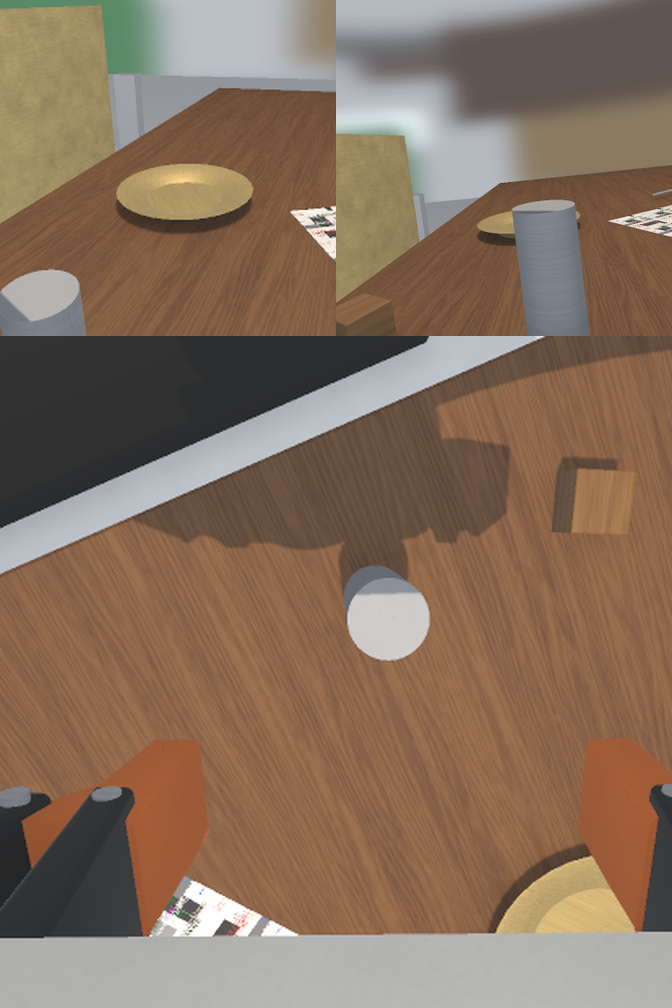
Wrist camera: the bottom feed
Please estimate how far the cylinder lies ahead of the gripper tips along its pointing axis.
About 6.0 inches.
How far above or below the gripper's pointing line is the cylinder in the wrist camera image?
A correction of 0.5 inches up.
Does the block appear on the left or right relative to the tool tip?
From what I can see, right.
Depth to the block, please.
I'd estimate 13.1 inches.
